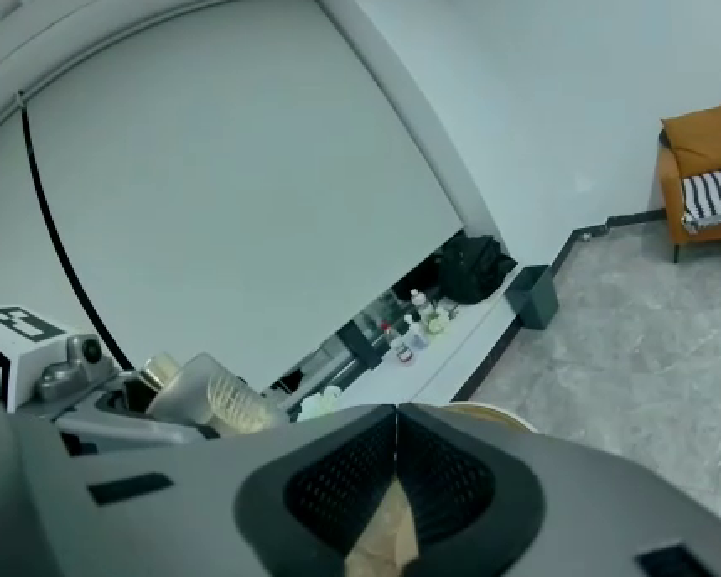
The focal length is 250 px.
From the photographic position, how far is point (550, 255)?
1.456m

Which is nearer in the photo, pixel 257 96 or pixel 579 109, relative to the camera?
pixel 257 96

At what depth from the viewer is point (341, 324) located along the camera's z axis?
3.763ft

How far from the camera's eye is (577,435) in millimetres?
654

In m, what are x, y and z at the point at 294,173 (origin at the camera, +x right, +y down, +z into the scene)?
(-0.304, -0.508, 1.072)

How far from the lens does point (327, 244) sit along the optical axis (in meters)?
1.127

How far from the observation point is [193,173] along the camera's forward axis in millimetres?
924

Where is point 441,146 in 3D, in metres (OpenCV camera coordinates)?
(0.420, -0.766, 1.204)

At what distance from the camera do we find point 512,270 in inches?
51.17

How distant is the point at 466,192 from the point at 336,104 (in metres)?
0.836

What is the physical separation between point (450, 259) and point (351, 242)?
0.527 m

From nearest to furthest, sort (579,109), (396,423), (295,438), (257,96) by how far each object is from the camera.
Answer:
(295,438)
(396,423)
(257,96)
(579,109)

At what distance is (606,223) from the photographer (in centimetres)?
141.9

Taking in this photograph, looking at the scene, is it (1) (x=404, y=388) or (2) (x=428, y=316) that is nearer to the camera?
(1) (x=404, y=388)

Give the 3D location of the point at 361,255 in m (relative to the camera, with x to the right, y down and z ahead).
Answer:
(0.002, -0.153, 1.181)

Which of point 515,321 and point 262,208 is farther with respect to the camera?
point 515,321

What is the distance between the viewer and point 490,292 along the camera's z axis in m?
1.158

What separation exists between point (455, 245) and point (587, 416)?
99.6cm

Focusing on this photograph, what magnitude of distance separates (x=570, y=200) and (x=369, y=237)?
175.1 cm

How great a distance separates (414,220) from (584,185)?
148.9 cm

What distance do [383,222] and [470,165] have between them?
56.9cm

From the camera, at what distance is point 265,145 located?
3.361 feet

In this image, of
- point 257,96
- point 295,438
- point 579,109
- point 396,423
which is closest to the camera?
point 295,438
